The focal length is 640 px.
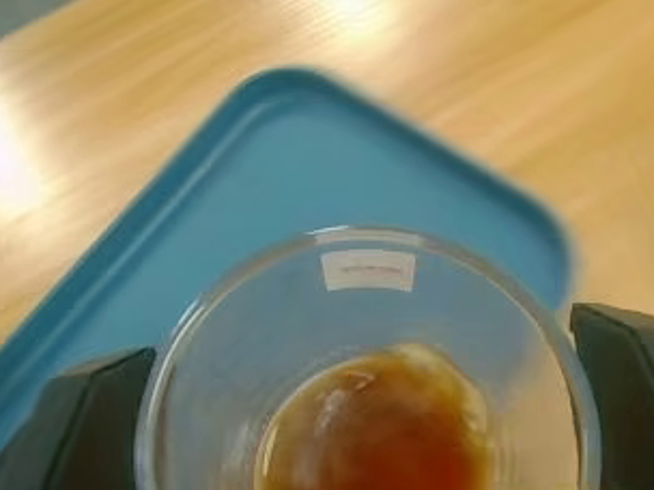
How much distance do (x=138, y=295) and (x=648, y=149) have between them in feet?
0.732

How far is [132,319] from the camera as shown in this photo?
0.270 metres

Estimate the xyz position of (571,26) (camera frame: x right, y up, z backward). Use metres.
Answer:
(0.110, 0.096, -0.310)

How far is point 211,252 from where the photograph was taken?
0.279 metres

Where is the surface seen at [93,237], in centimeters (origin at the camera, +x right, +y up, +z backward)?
(-10.2, 0.2, -29.3)

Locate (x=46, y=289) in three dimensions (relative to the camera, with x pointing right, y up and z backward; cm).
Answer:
(-12.1, -2.0, -28.5)

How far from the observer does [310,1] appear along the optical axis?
1.097 ft

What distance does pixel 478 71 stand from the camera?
305 millimetres

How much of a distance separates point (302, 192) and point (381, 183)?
3.4 centimetres

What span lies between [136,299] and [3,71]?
145 mm

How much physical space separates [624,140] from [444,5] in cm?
10.6

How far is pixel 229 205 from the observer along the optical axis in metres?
0.288

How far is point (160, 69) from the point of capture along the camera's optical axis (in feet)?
1.079

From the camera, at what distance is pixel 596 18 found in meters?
0.310

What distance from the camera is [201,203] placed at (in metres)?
0.290

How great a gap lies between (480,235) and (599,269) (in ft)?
0.162

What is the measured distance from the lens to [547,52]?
1.001ft
